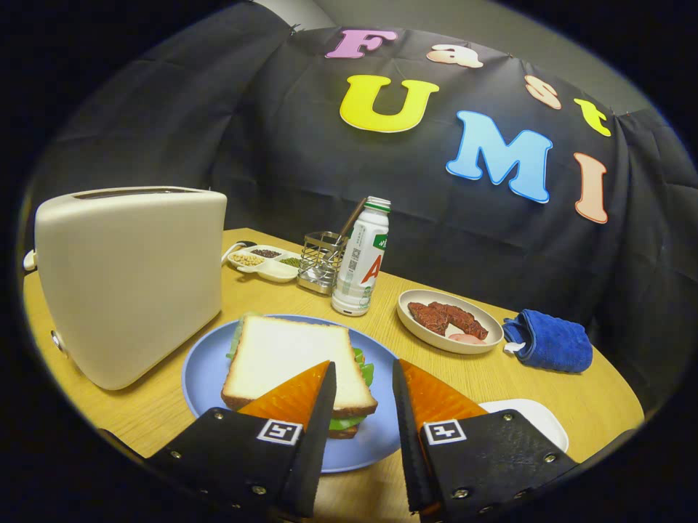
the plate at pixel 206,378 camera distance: 16.2 cm
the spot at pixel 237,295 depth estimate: 34.9 cm
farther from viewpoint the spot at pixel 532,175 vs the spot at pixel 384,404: the spot at pixel 532,175
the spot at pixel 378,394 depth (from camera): 21.0 cm
